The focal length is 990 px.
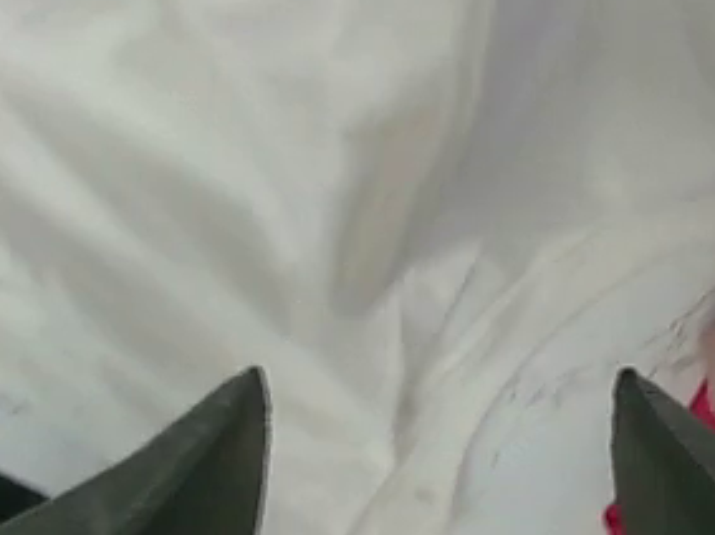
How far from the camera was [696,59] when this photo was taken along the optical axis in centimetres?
27.5

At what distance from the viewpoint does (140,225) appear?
28.5 centimetres

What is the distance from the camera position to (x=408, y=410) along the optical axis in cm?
32.6

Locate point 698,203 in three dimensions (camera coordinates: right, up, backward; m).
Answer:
(0.106, 0.020, -0.298)

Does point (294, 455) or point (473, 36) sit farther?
point (294, 455)

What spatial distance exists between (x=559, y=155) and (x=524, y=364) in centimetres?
7.9

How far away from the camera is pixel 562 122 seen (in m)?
0.278

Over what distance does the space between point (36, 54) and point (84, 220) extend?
0.048 meters

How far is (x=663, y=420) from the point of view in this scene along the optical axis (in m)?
0.118

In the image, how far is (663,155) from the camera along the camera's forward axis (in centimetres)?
28.9

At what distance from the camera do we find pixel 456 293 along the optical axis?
0.302m

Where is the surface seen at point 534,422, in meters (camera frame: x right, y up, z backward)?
(0.062, -0.054, -0.338)

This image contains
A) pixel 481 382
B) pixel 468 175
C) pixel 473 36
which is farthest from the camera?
pixel 481 382

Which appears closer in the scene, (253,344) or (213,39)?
(213,39)

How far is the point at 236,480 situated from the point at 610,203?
196 millimetres

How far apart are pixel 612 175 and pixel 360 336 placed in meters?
0.089

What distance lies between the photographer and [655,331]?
32.2 centimetres

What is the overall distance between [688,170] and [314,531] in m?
0.167

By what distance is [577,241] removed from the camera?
29.9cm

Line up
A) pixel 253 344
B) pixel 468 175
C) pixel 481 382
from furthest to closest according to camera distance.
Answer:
1. pixel 481 382
2. pixel 253 344
3. pixel 468 175

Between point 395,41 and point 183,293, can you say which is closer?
point 395,41

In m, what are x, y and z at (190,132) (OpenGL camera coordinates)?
(-0.044, 0.037, -0.272)

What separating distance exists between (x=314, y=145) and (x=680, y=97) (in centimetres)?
10.7
